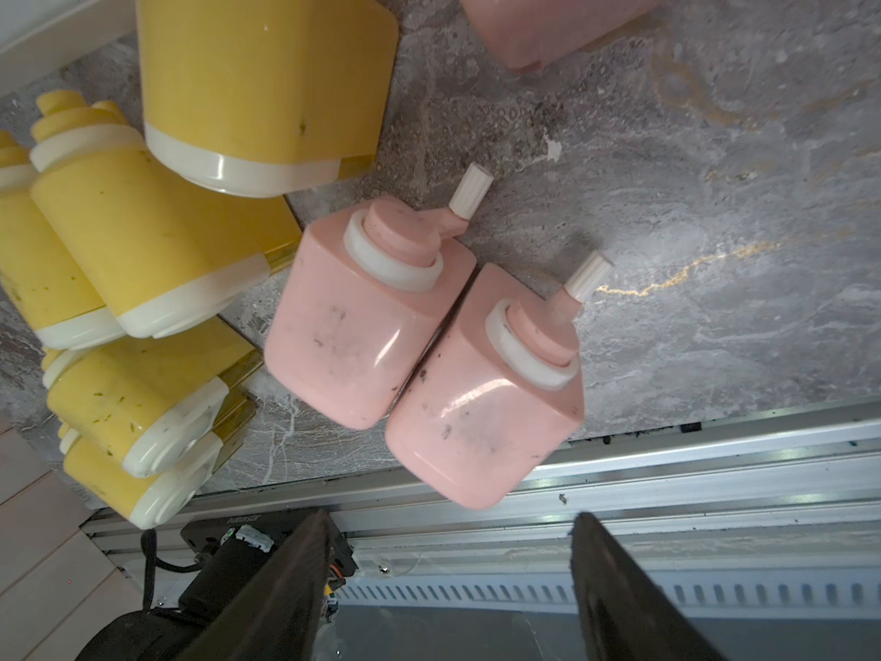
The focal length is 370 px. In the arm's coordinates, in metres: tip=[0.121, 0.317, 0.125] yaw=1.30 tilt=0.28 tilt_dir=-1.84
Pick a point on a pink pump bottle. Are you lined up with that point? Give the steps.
Pink pump bottle: pixel (490, 405)
Spot straight below the gripper: (484, 439)
Gap right in the image ≈ 0.002 m
Gap up in the image ≈ 0.013 m
Image right, in the arm's axes = (cos(yaw), sin(yaw)) = (cos(1.30), sin(1.30)) = (0.267, 0.964)
Image up, in the arm's axes = (-sin(yaw), cos(yaw)) = (-0.964, 0.267)
Move = gap right × image right + gap up × image up = 0.002 × (0.267, 0.964) + 0.013 × (-0.964, 0.267) = (-0.012, 0.005) m
New position = tip + move = (0.121, 0.317) + (-0.012, 0.005) = (0.109, 0.322) m
Distance to move = √((-0.012)² + 0.005²) = 0.013 m
Lined up (within 0.02 m)? 0.013 < 0.02, so yes
